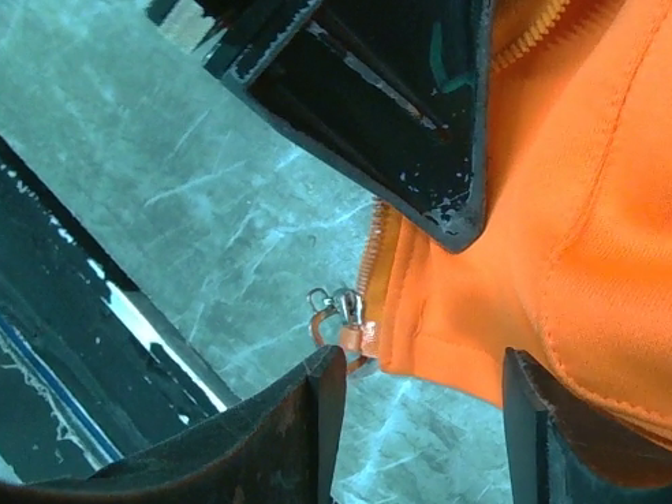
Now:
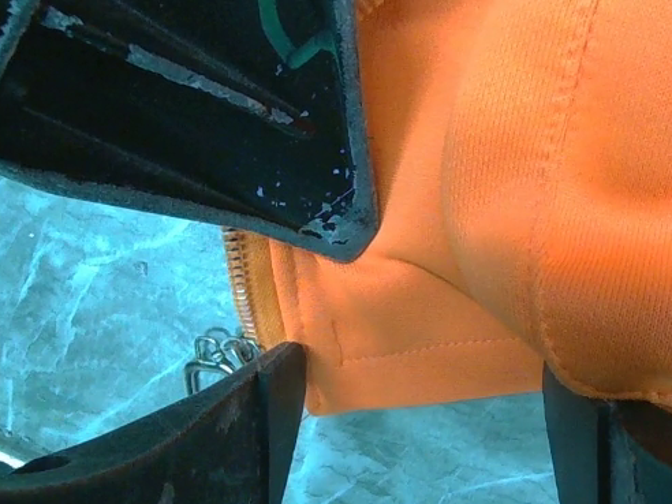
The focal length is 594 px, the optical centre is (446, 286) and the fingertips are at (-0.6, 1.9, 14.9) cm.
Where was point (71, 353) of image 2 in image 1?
[247, 293]
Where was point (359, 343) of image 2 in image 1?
[436, 324]
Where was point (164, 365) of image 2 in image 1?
[305, 318]
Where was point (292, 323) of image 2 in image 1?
[394, 291]
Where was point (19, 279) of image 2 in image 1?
[231, 231]
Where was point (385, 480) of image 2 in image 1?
[444, 458]
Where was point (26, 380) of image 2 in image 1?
[212, 306]
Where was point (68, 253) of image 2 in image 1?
[267, 220]
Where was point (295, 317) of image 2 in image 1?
[398, 288]
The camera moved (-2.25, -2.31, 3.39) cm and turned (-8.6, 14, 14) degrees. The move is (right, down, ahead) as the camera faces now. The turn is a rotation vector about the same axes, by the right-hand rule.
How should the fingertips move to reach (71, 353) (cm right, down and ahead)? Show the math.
Match in image 1: (247, 293)
Lens distortion: small
With the camera's turn undone = (247, 293) rotated by (8.6, -14, -14) degrees = (65, 273)
Shift in y = 273 - 353 = -80 px
Pixels from centre = 273 - 286 = -13 px
Depth = (focal length * move down - pixels from centre * move ahead) / shift = (594 * (-2.31) - (-13) * 3.39) / (-80) = (-1372.14 - (-44.07)) / (-80) = -1328.07 / (-80) = 16.6 cm
Right of the camera = (x - centre x) * depth / focal length = (71 - 446) * 16.6 / 594 = -10.5 cm
Down from the camera = (y - centre y) * depth / focal length = (353 - 286) * 16.6 / 594 = 1.9 cm
From the fingertips = (right, down, depth) - fingertips = (-10.5, 1.9, 16.6) - (-0.6, 1.9, 14.9) = (-9.9, 0.0, 1.7) cm
If I closed now, would that point be between the fingertips? no
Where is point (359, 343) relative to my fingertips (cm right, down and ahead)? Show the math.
Match in image 1: (436, 324)
Lens distortion: small
With the camera's turn undone = (436, 324) rotated by (8.6, -14, -14) degrees = (287, 254)
Shift in y = 254 - 343 = -89 px
Pixels from centre = 254 - 286 = -32 px
Depth = (focal length * move down - pixels from centre * move ahead) / shift = (594 * (-2.31) - (-32) * 3.39) / (-89) = (-1372.14 - (-108.48)) / (-89) = -1263.66 / (-89) = 14.2 cm
Right of the camera = (x - centre x) * depth / focal length = (359 - 446) * 14.2 / 594 = -2.1 cm
Down from the camera = (y - centre y) * depth / focal length = (343 - 286) * 14.2 / 594 = 1.4 cm
From the fingertips = (right, down, depth) - fingertips = (-2.1, 1.4, 14.2) - (-0.6, 1.9, 14.9) = (-1.5, -0.5, -0.7) cm
If I closed now, would that point be between the fingertips? yes
